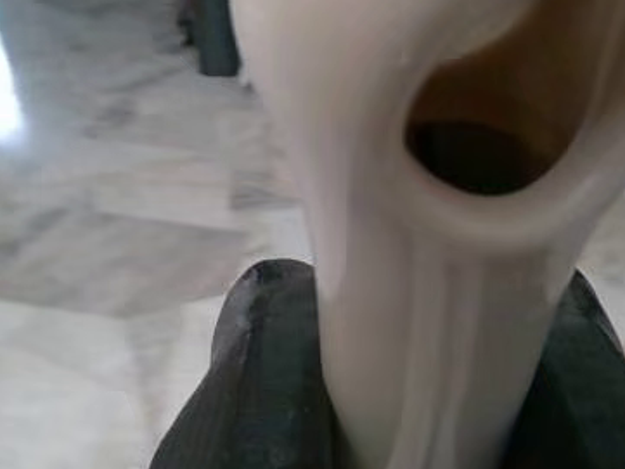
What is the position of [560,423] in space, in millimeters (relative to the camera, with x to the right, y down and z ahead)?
(24, 18, 66)

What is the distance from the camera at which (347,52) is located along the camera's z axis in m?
0.056

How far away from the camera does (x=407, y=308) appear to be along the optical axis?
5.7 cm

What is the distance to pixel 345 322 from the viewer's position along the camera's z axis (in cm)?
6.1

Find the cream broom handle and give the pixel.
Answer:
(470,149)

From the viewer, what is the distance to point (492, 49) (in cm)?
6.2

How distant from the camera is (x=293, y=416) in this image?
2.55 inches

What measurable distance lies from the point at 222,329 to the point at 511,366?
0.121ft

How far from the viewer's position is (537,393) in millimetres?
71

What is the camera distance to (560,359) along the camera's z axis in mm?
72

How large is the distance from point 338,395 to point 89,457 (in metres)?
1.005

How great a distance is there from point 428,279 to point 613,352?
0.100ft

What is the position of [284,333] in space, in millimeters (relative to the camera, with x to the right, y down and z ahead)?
(-3, 10, 72)

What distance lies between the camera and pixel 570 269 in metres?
0.059
